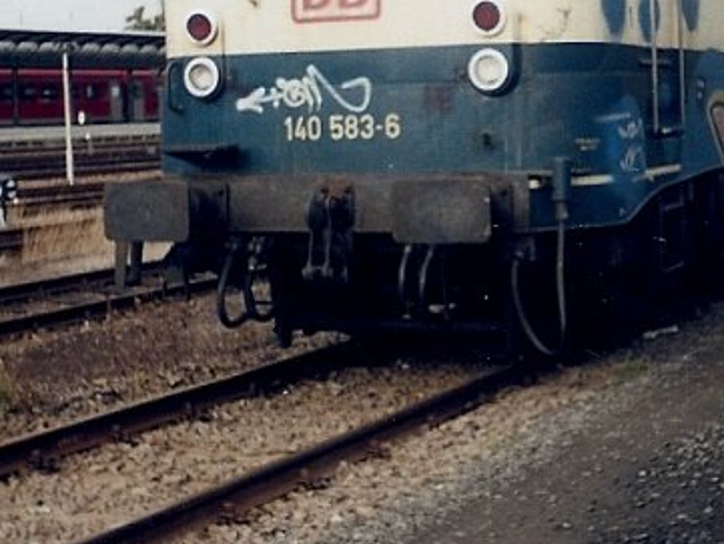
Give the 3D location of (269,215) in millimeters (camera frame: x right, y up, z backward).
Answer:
(-457, 283, -7771)

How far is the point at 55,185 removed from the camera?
21.9 m

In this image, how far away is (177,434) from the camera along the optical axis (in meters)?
7.21

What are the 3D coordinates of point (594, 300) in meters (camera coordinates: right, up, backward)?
(1.30, -0.16, -8.58)

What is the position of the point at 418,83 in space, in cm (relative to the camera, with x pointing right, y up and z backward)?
(27, 93, -754)

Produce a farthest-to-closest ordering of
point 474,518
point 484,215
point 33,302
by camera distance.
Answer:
point 33,302, point 484,215, point 474,518

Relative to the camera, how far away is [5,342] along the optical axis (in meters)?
9.93

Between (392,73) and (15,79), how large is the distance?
28.8 metres

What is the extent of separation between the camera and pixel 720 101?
372 inches

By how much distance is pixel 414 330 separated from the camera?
8.12 metres

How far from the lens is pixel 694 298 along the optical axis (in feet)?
35.0

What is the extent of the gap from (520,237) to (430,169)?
0.56 metres

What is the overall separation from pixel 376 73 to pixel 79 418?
222 cm

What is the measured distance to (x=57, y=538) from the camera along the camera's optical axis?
5.72 metres

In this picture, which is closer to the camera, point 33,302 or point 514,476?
point 514,476

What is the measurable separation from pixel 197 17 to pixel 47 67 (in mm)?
28458

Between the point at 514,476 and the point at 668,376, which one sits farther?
the point at 668,376

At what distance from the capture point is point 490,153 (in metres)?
7.43

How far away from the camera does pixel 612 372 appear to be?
826 cm

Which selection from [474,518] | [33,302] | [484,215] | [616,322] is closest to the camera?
[474,518]

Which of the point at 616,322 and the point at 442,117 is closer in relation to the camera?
the point at 442,117

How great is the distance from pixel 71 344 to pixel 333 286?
2.35 m

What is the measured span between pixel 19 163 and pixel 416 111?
21.9 meters
